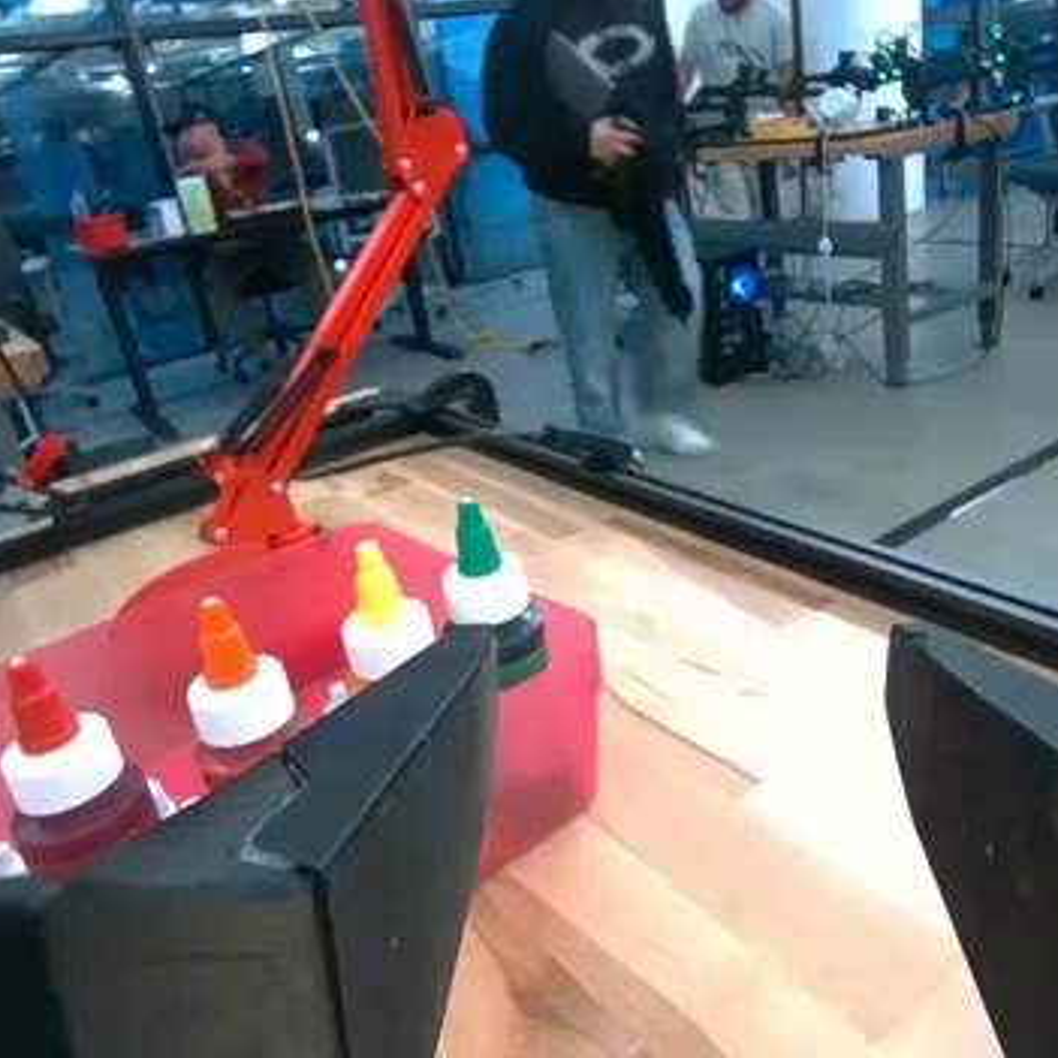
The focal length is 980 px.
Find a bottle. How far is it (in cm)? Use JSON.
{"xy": [486, 586], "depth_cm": 31.8}
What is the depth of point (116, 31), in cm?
349.0
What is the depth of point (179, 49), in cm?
356.8
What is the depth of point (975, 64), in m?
3.08
